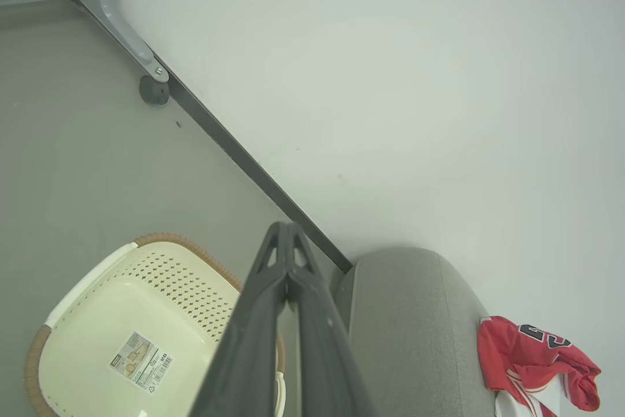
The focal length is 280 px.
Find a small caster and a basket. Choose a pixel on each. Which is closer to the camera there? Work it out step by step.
Small caster: pixel (154, 90), depth ~ 60.3 cm
Basket: pixel (123, 346), depth ~ 43.1 cm
Compare the depths: 43.1 < 60.3
Answer: basket
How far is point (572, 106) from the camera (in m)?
0.490
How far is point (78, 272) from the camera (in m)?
0.420
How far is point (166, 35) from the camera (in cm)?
59.6
